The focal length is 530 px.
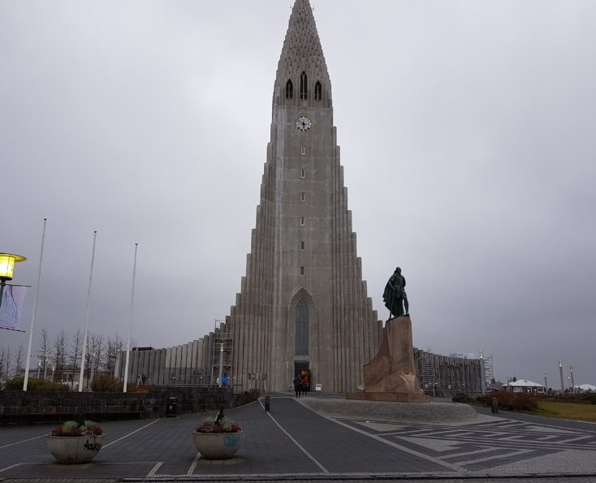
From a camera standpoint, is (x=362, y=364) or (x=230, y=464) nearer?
(x=230, y=464)

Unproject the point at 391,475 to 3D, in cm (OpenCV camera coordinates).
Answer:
(181, 452, 1039)

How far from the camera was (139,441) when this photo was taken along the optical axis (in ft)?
52.8

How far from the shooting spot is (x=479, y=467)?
460 inches

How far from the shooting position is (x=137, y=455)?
42.5 feet

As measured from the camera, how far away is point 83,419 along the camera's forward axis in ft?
39.6

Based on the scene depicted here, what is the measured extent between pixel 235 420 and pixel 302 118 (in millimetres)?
42051

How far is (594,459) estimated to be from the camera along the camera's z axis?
12915mm

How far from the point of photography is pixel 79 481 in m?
9.69

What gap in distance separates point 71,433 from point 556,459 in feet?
36.6

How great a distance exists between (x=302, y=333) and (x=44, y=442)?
39464 millimetres

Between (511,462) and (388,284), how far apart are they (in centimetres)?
1757

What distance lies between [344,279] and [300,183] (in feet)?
37.7

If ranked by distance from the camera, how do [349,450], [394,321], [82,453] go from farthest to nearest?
1. [394,321]
2. [349,450]
3. [82,453]

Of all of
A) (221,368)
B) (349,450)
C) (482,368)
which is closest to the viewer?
(349,450)

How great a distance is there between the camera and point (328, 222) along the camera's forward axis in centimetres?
5655

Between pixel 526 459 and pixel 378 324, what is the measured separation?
136 ft

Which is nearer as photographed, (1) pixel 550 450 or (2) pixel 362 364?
(1) pixel 550 450

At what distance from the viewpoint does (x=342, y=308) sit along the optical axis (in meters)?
54.0

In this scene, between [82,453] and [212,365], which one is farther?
[212,365]

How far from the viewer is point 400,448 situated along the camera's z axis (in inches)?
578

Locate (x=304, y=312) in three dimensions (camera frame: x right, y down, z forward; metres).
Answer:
(0.62, 7.33, 54.76)

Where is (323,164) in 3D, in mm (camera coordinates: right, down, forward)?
(2806, -8488, 58286)
